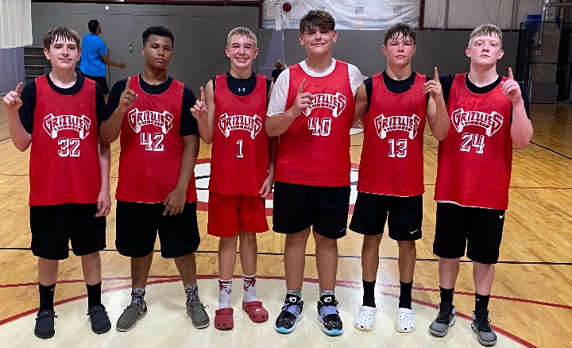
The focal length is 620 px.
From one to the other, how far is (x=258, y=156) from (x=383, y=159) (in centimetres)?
65

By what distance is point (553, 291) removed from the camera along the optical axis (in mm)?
3977

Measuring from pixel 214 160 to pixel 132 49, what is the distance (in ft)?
42.6

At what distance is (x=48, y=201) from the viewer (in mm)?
2998

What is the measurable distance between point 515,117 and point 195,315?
6.28ft

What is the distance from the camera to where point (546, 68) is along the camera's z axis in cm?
1545

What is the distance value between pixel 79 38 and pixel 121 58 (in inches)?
509

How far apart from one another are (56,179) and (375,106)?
1.62m

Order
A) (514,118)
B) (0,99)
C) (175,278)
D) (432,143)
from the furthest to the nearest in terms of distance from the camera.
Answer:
(0,99) > (432,143) > (175,278) > (514,118)

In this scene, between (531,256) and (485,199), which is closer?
(485,199)

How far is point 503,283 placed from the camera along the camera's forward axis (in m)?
4.10

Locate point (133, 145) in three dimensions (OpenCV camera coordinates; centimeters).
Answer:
(-78, -15, 318)

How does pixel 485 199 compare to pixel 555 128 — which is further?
pixel 555 128

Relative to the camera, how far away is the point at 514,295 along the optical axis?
3887 mm

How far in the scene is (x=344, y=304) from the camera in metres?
3.65

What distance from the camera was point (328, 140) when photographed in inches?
125

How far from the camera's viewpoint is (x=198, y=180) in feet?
21.8

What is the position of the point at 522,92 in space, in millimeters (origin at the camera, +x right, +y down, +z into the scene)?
(1131, -390, 2990)

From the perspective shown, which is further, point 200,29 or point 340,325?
point 200,29

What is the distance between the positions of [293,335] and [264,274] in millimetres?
964

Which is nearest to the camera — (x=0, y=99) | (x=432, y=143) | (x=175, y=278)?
(x=175, y=278)

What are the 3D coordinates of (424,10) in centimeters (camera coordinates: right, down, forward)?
(343, -404, 1545)

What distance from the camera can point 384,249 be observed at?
4750 mm
